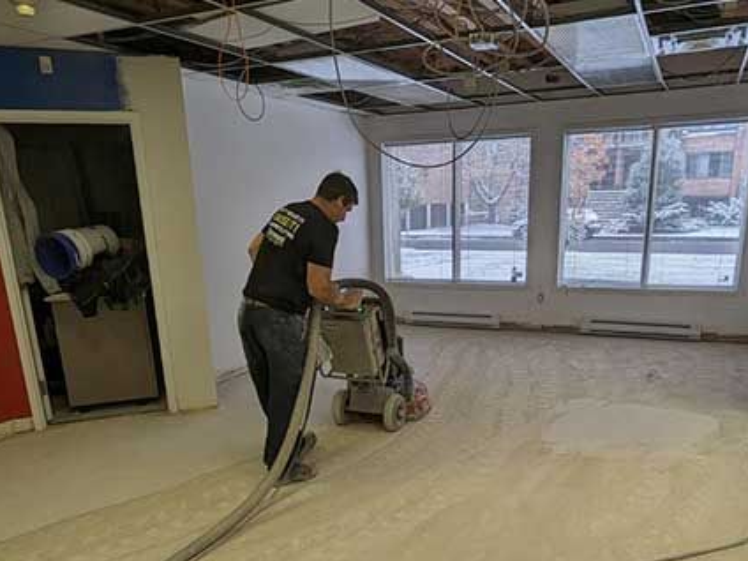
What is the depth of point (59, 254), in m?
3.475
